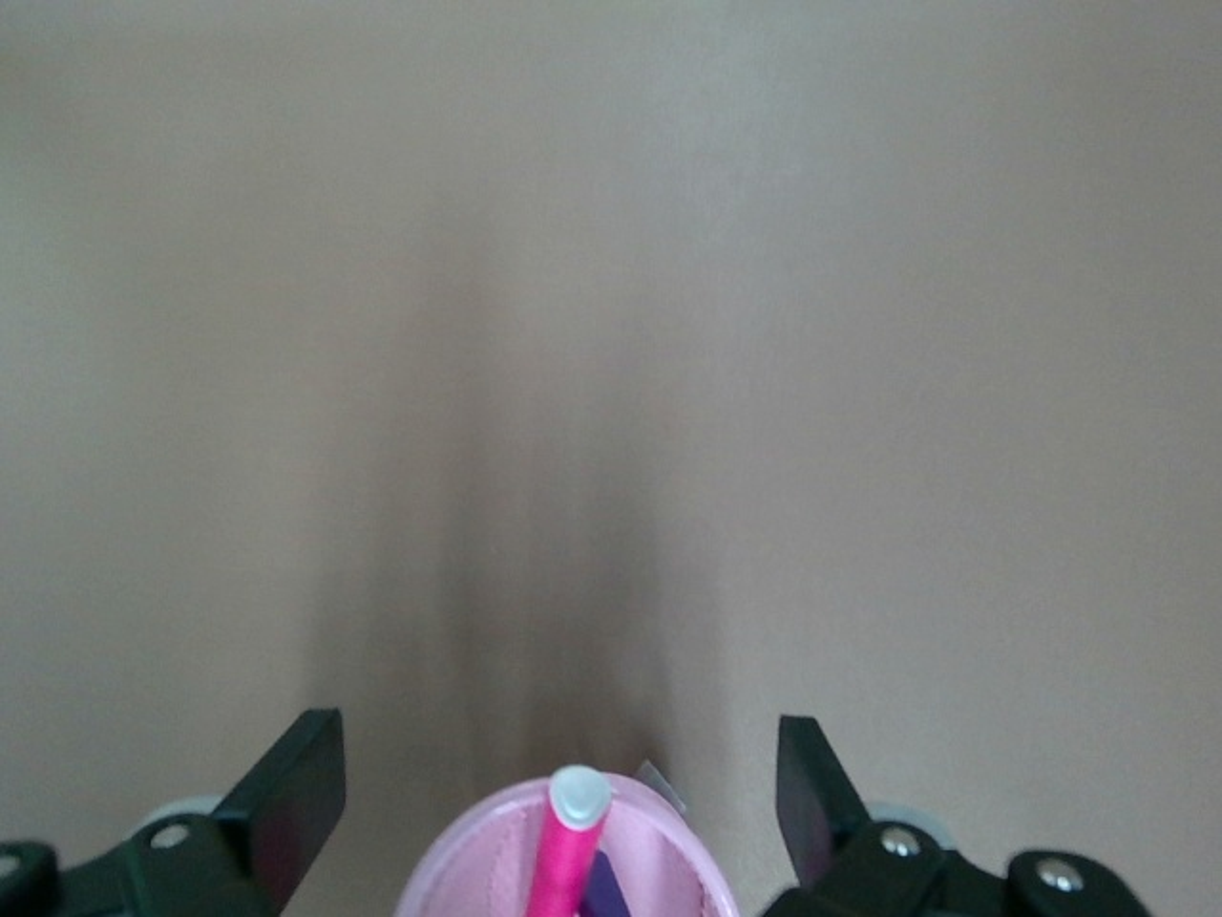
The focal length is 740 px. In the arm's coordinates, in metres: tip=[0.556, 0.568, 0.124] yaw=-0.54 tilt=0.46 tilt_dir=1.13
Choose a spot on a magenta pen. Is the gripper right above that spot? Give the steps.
Magenta pen: pixel (569, 841)
Where the gripper would land: (604, 728)
Error right in the image ≈ -0.002 m
Error up in the image ≈ -0.026 m
Image right, in the arm's axes = (cos(yaw), sin(yaw)) = (cos(-0.54), sin(-0.54)) = (0.858, -0.514)
Image up, in the arm's axes = (-sin(yaw), cos(yaw)) = (0.514, 0.858)
Move = error right * image right + error up * image up = -0.002 * (0.858, -0.514) + (-0.026) * (0.514, 0.858) = (-0.015, -0.021) m
Goal = tip + move = (0.556, 0.568) + (-0.015, -0.021) = (0.541, 0.547) m
Distance to move = sqrt((-0.015)^2 + (-0.021)^2) = 0.026 m
Lined up (within 0.02 m)? 0.026 >= 0.02, so no
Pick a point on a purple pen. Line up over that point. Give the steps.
Purple pen: pixel (608, 881)
Where the gripper would land: (604, 728)
Error right in the image ≈ 0.006 m
Error up in the image ≈ -0.039 m
Image right, in the arm's axes = (cos(yaw), sin(yaw)) = (cos(-0.54), sin(-0.54)) = (0.858, -0.514)
Image up, in the arm's axes = (-sin(yaw), cos(yaw)) = (0.514, 0.858)
Move = error right * image right + error up * image up = 0.006 * (0.858, -0.514) + (-0.039) * (0.514, 0.858) = (-0.015, -0.037) m
Goal = tip + move = (0.556, 0.568) + (-0.015, -0.037) = (0.541, 0.531) m
Distance to move = sqrt((-0.015)^2 + (-0.037)^2) = 0.040 m
Lined up to begin with (within 0.02 m)? 0.040 >= 0.02, so no
